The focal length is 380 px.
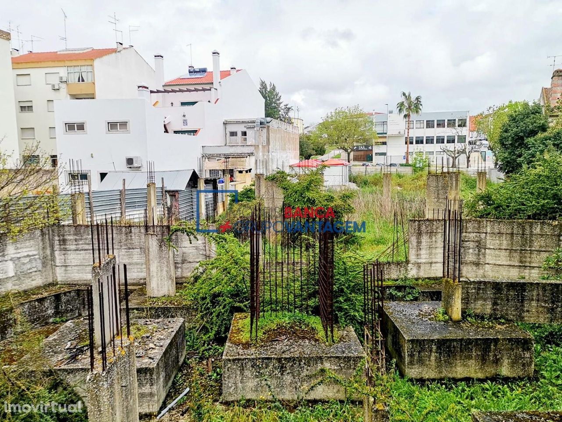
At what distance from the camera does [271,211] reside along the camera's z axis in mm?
13047

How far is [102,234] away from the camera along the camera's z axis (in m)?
7.07

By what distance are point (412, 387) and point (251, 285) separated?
8.30ft

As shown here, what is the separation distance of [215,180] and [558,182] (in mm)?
13327

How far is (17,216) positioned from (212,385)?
4.75 metres

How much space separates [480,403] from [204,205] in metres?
12.3

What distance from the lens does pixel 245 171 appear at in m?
24.1

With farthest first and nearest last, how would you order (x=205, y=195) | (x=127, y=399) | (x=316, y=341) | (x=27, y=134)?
(x=27, y=134)
(x=205, y=195)
(x=316, y=341)
(x=127, y=399)

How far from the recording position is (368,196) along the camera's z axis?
16.1m

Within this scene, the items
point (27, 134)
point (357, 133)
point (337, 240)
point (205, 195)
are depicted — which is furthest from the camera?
point (357, 133)

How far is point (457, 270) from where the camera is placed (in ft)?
27.5

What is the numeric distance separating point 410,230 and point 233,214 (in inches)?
260

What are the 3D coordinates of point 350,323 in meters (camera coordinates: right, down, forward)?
(1.19, 1.92, 6.55)

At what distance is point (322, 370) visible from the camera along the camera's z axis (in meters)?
4.89

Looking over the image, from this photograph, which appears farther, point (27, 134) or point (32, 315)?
point (27, 134)

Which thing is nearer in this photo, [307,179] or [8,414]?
[8,414]

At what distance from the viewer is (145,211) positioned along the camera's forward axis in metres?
8.43

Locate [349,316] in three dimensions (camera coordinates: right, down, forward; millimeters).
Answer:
(1182, 1818, 6618)

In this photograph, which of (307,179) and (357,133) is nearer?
(307,179)

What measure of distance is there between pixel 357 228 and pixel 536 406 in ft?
28.5

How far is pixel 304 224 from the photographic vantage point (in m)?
10.5

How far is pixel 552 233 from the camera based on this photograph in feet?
26.2

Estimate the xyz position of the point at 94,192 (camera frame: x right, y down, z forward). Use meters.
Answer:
(-5.38, -0.53, 11.08)
